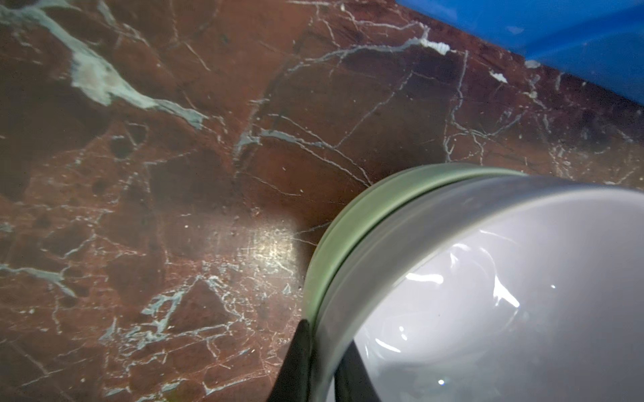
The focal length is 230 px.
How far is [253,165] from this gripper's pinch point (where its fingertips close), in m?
0.098

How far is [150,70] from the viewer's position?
124mm

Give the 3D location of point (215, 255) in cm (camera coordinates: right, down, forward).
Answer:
(-7.3, 3.5, 15.5)

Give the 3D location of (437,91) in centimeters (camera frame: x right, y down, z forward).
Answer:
(8.0, -7.0, 15.5)

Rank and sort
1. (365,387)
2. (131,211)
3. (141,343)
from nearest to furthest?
(365,387) < (131,211) < (141,343)

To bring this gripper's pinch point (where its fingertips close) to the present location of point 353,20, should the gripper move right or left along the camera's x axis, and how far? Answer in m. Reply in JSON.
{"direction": "right", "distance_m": 0.020}

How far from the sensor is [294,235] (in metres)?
0.161

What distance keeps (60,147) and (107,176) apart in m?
0.025

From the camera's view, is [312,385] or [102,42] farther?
[102,42]

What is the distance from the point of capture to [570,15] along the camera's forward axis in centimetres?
10.9

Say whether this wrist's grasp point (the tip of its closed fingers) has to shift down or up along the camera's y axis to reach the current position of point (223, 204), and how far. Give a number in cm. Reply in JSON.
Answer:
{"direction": "up", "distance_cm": 4.8}

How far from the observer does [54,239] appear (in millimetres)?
136

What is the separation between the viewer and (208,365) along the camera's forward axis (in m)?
0.175

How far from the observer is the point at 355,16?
0.135m

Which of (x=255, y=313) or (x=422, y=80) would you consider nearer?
(x=422, y=80)

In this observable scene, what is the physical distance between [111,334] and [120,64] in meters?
0.164

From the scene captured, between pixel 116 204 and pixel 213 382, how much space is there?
0.146 metres

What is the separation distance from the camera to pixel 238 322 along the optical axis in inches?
6.71

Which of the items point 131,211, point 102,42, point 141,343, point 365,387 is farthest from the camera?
point 141,343

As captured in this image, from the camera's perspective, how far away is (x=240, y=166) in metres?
0.144

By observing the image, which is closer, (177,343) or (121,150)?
(121,150)

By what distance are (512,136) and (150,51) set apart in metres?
0.248

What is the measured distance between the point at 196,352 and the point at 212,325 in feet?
0.085

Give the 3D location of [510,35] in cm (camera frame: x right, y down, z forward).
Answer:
(11.5, -9.4, 13.7)

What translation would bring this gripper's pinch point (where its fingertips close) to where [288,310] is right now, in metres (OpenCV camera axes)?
(-0.025, 0.029, 0.082)

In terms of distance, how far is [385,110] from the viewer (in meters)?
0.152

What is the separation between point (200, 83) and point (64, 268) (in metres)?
0.138
